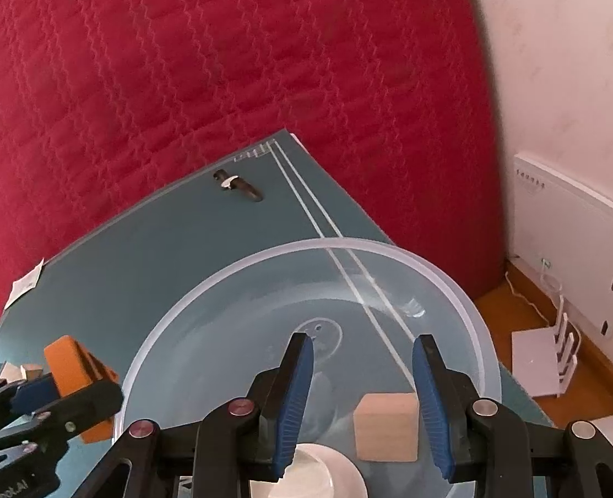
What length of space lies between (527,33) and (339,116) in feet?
1.46

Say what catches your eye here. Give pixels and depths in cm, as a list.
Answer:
- wooden cube (387,426): 13.9 cm
- bowl (227,300): 24.9 cm

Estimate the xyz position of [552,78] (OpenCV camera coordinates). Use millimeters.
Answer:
(470, -349, 479)

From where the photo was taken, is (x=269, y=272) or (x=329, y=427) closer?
(x=329, y=427)

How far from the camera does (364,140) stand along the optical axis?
0.68 m

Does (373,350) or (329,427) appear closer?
(329,427)

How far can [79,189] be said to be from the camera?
1.999ft

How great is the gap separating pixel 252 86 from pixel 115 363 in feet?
1.74

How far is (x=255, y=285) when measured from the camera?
0.25 meters

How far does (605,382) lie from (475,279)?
20.52 inches

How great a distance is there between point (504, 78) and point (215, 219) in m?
0.70

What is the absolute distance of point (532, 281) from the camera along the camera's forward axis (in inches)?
32.38

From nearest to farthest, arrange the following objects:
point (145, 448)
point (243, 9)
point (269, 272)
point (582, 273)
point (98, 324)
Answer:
point (145, 448) < point (269, 272) < point (98, 324) < point (243, 9) < point (582, 273)

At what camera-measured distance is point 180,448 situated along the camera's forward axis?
0.07m

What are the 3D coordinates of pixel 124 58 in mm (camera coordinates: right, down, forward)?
(-367, -360, 510)

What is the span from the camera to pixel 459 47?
0.61 metres

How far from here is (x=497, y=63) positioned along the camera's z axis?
24.46 inches

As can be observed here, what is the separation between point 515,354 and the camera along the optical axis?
799mm
